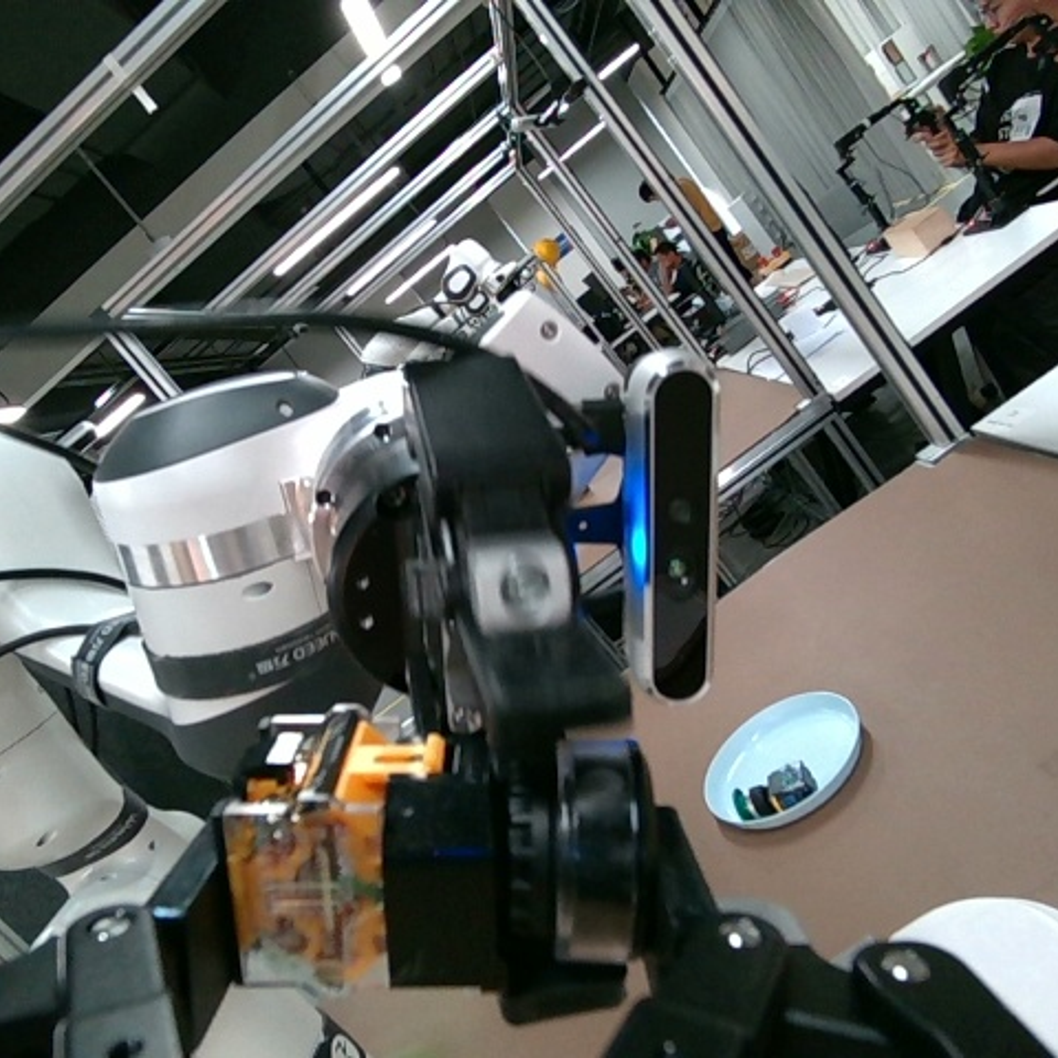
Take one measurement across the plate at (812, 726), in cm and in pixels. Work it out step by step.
Physical span ≈ 18.0 cm
Edge pixels: (713, 810), (856, 715)
Span in pixels = √((856 - 713)² + (810 - 715)²) = 172 px
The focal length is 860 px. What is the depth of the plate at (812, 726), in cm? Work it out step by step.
Distance from the camera = focal length × physical span / span in pixels = 860 × 18.0 / 172 = 90.0 cm
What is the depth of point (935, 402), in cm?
126.7
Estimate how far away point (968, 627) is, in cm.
89.4
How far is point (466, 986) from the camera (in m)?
0.129
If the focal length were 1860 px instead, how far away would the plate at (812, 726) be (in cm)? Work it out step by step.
Distance from the camera = focal length × physical span / span in pixels = 1860 × 18.0 / 172 = 194.7 cm
